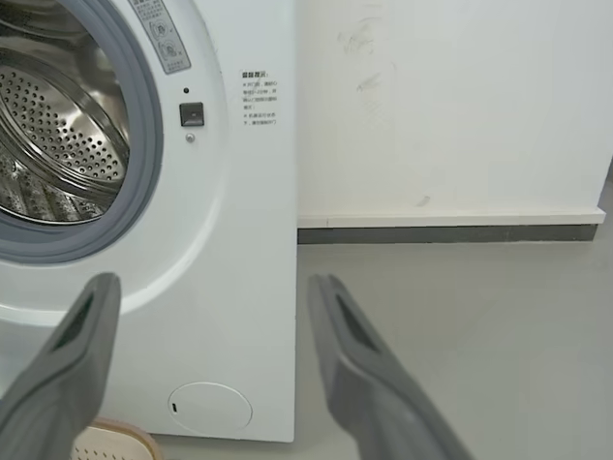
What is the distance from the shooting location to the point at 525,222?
3.811 ft

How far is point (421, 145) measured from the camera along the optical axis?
108.3cm

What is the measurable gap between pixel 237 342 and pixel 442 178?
71.1cm

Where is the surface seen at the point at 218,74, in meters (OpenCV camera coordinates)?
(-0.078, -0.136, 0.422)

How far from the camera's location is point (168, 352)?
0.564 m

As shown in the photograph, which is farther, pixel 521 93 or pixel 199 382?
pixel 521 93

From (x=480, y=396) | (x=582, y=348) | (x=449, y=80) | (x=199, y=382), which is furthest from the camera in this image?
(x=449, y=80)

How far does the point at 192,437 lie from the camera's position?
68.0 cm

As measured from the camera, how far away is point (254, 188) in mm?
464

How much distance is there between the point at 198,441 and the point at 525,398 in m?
0.502

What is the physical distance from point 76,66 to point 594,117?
998 mm

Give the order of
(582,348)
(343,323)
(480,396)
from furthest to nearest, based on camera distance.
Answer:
(582,348) > (480,396) > (343,323)

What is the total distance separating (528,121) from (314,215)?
0.462m

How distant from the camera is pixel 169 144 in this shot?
0.460m

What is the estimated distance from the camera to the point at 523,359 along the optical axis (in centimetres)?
86.5

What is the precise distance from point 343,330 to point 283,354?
499 millimetres

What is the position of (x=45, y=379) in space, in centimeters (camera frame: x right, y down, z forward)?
(-4.5, 2.6, 7.4)

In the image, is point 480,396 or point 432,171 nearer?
point 480,396

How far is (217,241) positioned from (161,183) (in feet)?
0.273

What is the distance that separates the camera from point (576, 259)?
3.755ft

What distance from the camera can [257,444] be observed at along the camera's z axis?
0.682m

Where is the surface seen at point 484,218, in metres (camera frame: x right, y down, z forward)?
(0.380, -0.023, 1.155)

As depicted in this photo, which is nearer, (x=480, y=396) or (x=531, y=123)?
(x=480, y=396)
